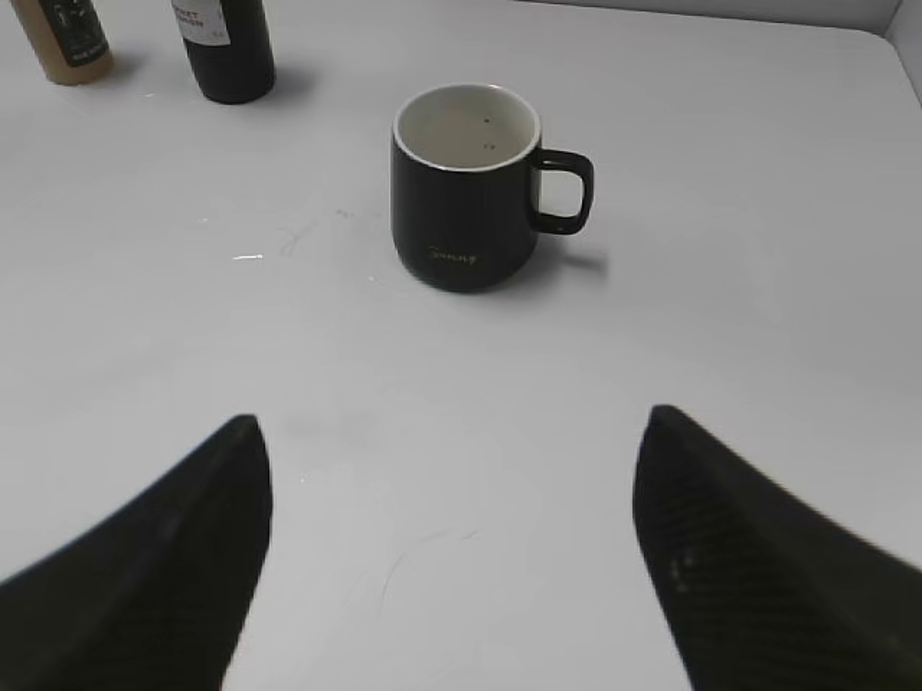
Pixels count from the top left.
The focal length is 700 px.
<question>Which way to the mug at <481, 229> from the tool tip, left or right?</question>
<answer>Right</answer>
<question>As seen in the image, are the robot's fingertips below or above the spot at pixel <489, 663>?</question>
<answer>Above</answer>
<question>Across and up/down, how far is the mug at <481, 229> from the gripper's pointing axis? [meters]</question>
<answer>0.018m to the right, then 0.038m down</answer>
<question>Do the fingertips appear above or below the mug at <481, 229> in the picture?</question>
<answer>Below</answer>
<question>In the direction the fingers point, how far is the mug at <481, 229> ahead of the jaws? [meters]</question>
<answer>0.260m</answer>
